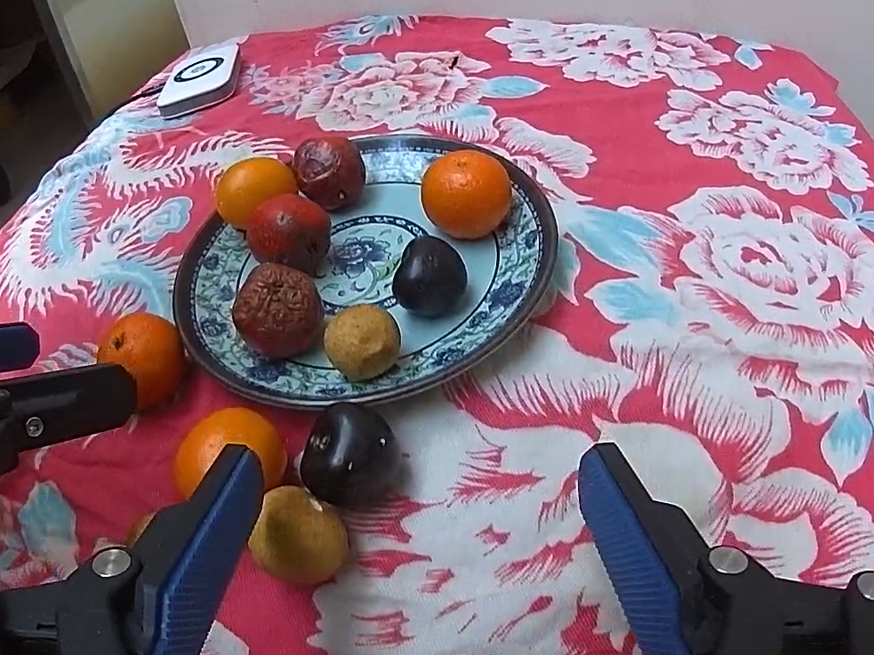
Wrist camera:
- A gripper sweeps horizontally across the image from the left edge to the right edge. Which does it pass first, the yellowish fruit @ x=300, y=539 or the orange @ x=464, y=186? Format: JSON
- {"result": "the yellowish fruit"}
- Pulled directly away from the camera, would the orange @ x=464, y=186 lead the way ahead of the yellowish fruit @ x=300, y=539? Format: JSON
- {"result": "yes"}
- Relative to the orange @ x=464, y=186, does the yellowish fruit @ x=300, y=539 belong to the background or the foreground of the shot? Format: JSON
- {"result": "the foreground"}
- A curtain drawn across the picture starting from the right side would cover which first, the orange @ x=464, y=186 or the yellowish fruit @ x=300, y=539? Format: JSON
- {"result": "the orange"}
